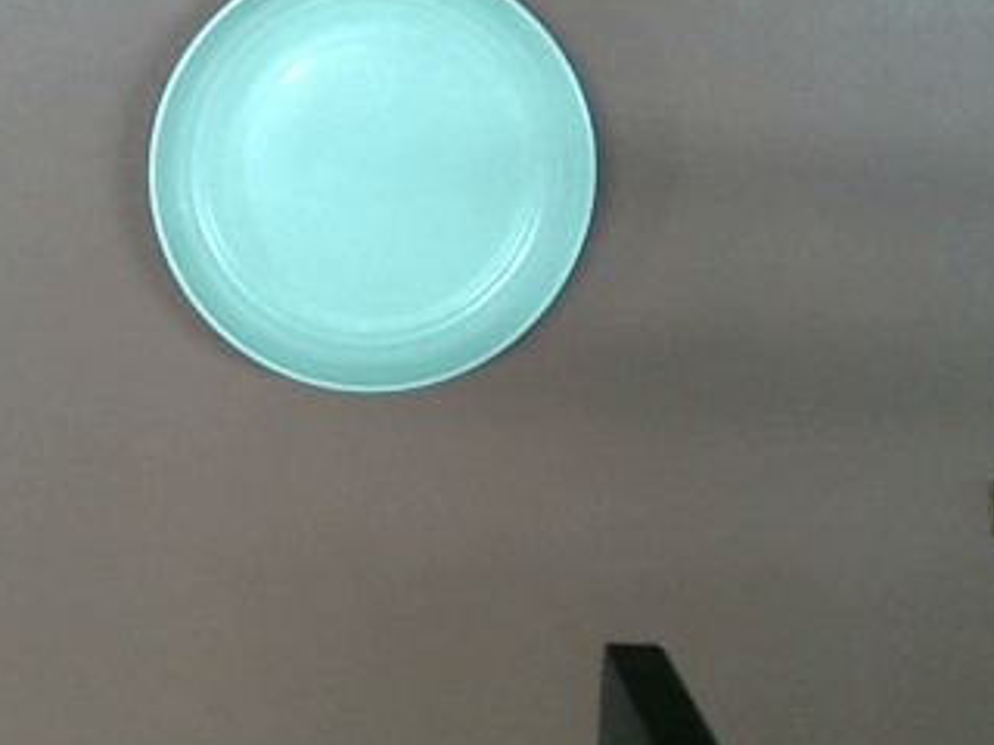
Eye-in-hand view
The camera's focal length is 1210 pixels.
How far must the arm move sideways so the gripper is aligned with the round pale green plate near (374, 125)? I need it in centimeters. Answer: 3.1 cm right.
How far ahead along the tool axis is the round pale green plate near (374, 125) from the TCP? I need it in centimeters. Answer: ~40.0 cm.
Give the vertical distance between the gripper's pointing direction and the round pale green plate near (374, 125) in the hand-mounted camera view. I need it in centimeters. Answer: 8.3 cm up.
